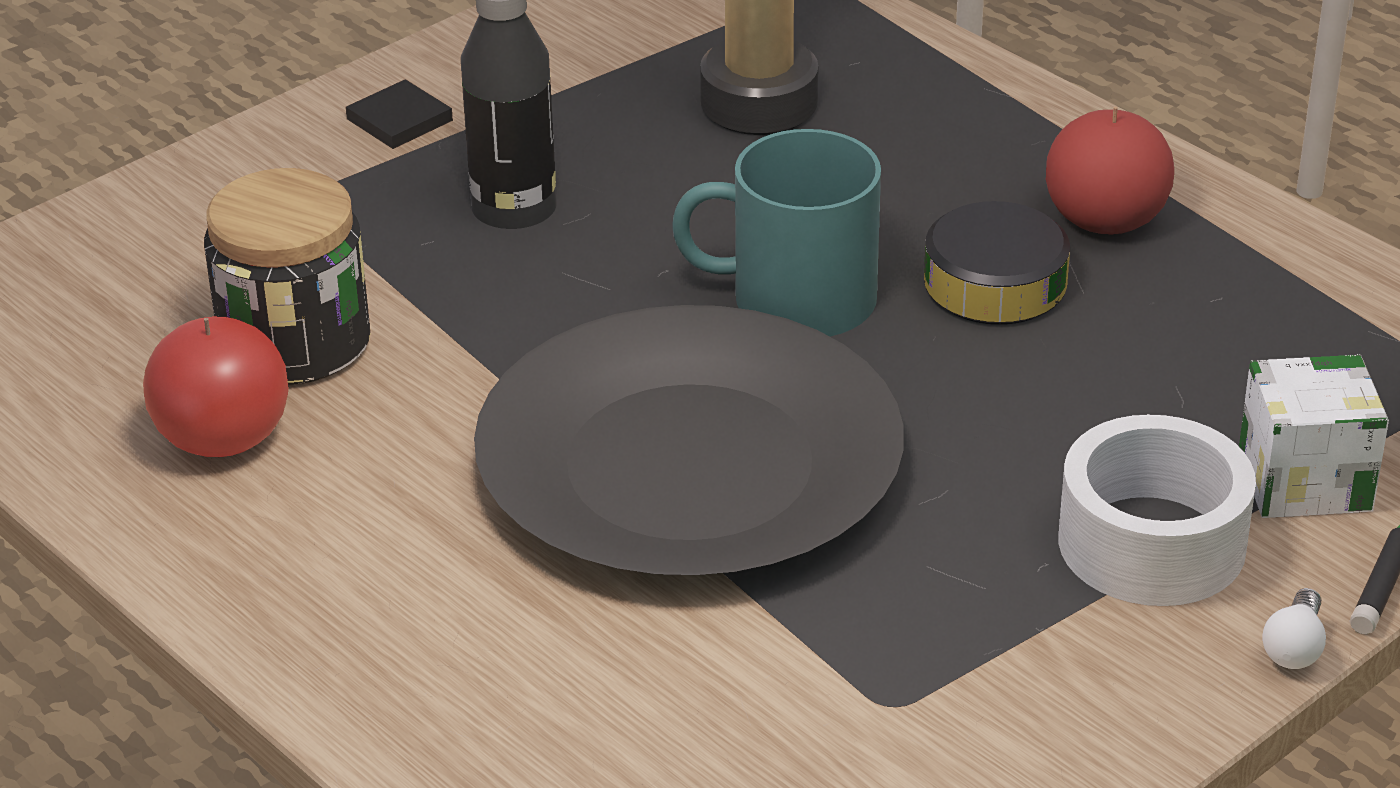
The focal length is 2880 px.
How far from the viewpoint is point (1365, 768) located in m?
2.433

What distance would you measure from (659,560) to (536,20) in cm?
58.5

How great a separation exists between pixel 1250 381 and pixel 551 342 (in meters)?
0.392

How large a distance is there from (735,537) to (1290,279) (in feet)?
1.342

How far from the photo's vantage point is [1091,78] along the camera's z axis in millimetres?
3301

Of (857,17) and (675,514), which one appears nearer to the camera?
(675,514)

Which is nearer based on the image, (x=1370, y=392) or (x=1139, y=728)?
(x=1139, y=728)

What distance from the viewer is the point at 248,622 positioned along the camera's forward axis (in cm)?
149.4

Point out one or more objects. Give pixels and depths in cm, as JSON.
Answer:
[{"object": "mug", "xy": [796, 243], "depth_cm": 163.9}, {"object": "plate", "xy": [689, 440], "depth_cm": 160.1}]

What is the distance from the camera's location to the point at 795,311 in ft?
5.474

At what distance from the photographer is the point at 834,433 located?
1.596m

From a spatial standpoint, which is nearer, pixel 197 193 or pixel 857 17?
pixel 197 193

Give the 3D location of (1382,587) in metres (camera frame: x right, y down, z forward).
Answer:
(0.352, 0.100, 1.485)

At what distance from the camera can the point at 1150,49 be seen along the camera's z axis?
3349mm

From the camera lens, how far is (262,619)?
1.495 meters

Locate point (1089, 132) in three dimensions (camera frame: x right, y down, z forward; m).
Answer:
(0.233, -0.156, 1.724)

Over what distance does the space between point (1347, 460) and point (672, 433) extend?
0.367 meters

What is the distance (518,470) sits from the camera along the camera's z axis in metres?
1.565
